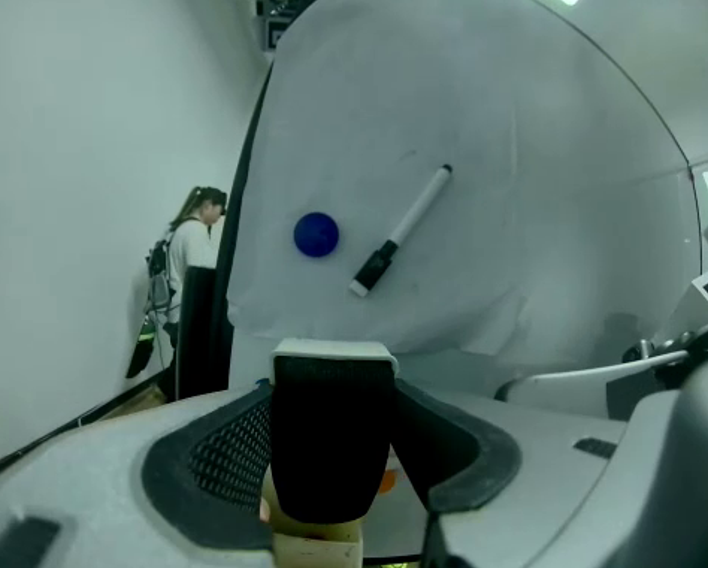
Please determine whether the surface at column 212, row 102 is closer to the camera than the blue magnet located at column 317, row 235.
no
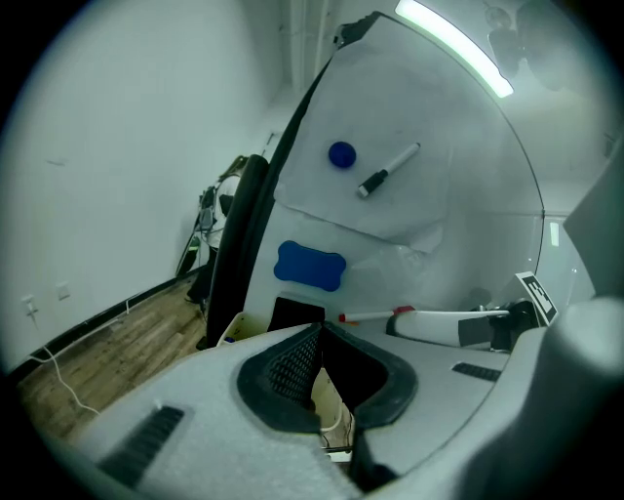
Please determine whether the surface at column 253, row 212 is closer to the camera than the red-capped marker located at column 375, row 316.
yes
